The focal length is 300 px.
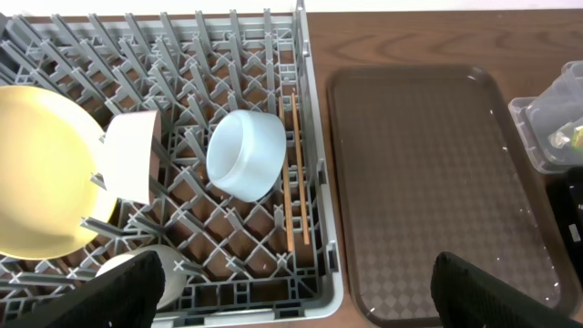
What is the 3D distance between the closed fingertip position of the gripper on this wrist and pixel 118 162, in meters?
0.29

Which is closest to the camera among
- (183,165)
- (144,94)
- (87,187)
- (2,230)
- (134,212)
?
(2,230)

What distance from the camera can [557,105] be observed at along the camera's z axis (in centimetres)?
43.8

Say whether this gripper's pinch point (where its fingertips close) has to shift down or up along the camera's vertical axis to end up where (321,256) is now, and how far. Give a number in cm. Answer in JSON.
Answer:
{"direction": "down", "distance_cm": 8.6}

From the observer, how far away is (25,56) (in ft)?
1.48

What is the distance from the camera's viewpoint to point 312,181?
406mm

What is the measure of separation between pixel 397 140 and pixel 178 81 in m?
0.37

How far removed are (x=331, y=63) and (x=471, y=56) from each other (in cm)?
26.8

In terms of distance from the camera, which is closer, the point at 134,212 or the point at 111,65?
the point at 134,212

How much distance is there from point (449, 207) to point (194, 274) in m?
0.36

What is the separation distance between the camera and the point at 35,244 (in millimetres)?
306

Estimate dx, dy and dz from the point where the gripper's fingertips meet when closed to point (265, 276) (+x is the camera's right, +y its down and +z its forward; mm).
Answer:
(-35, 110, 283)

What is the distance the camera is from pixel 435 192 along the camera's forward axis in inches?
17.34

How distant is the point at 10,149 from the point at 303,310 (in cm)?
34.1

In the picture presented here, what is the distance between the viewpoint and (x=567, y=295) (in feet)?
1.26

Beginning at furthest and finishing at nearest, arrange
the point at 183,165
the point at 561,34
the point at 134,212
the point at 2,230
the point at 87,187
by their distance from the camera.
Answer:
the point at 561,34
the point at 183,165
the point at 134,212
the point at 87,187
the point at 2,230

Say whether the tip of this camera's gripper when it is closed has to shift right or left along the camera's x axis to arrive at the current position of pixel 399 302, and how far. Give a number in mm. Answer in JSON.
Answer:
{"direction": "right", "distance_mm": 137}

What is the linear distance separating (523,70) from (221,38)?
55.8 cm

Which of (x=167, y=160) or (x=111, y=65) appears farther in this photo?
(x=111, y=65)

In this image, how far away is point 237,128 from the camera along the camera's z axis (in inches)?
13.79

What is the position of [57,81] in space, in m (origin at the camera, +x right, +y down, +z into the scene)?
(-0.390, -0.137, 0.484)

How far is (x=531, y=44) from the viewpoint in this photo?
57.1 centimetres

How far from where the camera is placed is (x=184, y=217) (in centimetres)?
38.4

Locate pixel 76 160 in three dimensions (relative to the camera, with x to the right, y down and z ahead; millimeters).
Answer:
(-271, -4, 365)

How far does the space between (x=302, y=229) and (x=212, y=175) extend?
0.455 ft

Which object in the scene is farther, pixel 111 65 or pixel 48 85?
pixel 111 65

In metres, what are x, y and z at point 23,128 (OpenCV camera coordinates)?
(-0.292, -0.038, 0.316)
